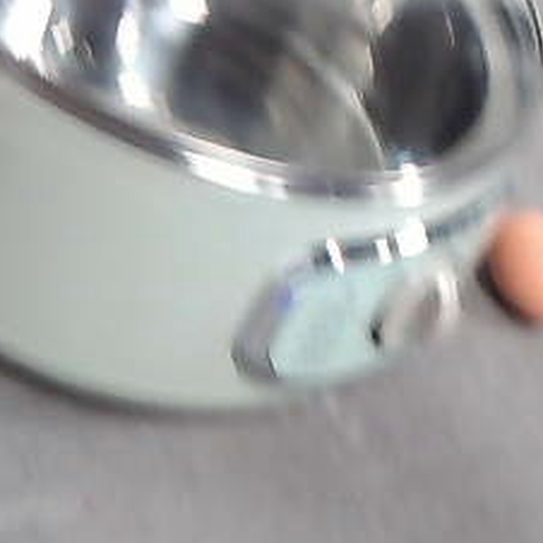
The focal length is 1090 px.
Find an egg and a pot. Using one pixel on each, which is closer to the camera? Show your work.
Egg: pixel (539, 270), depth ≈ 51.4 cm
Pot: pixel (150, 164), depth ≈ 30.2 cm
Depths: 30.2 < 51.4
Closer to the camera: pot
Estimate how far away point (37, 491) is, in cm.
37.8
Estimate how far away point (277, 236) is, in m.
0.326
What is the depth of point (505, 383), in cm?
50.6
